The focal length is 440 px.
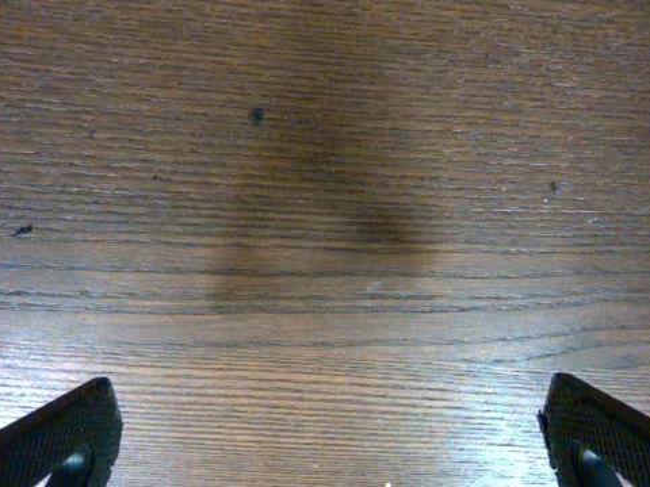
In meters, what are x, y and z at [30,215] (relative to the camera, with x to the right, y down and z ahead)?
(-0.078, -0.007, 0.117)

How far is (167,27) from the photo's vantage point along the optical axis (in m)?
0.109

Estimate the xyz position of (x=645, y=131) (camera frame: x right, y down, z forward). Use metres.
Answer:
(0.088, -0.031, 0.117)

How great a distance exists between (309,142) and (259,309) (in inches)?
1.89

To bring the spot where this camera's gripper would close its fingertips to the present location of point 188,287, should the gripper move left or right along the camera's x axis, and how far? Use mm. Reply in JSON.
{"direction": "left", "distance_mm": 39}

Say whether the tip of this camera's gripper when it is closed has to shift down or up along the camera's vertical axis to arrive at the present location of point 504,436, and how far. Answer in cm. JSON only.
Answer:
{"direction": "down", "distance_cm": 2.7}

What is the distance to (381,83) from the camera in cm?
11.2

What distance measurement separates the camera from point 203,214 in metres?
0.119

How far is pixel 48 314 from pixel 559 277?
0.145 meters

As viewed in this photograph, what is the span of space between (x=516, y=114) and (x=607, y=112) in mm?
25

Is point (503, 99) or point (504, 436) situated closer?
point (503, 99)

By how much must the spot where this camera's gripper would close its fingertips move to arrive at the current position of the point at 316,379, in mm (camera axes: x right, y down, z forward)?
(-4, 6, 35)

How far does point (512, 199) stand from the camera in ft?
0.393

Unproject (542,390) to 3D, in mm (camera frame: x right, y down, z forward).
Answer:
(67, 45, 133)

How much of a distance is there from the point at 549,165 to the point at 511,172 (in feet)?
0.035

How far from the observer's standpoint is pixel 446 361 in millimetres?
130

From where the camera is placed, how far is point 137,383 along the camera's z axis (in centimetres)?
12.9

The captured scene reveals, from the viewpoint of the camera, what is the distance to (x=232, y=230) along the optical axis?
0.120m

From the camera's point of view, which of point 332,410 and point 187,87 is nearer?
point 187,87

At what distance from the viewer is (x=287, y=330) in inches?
4.97

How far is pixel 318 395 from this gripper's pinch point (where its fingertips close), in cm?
3.8

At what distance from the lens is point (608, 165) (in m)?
0.118

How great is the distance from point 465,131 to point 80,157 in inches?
3.96

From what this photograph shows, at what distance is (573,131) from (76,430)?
13.4 cm

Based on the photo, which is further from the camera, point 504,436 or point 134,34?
point 504,436
